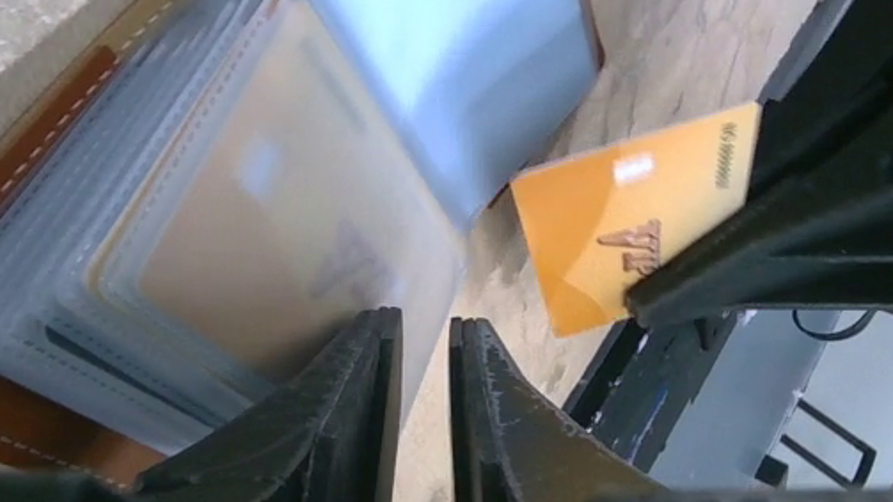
Q: Would the orange-yellow card located at (616, 204) have to move leftward in the picture to reach its centre?
A: yes
Q: Starting from the middle of the photo, should the arm slide right or left to avoid the orange-yellow card located at (616, 204)?
A: left
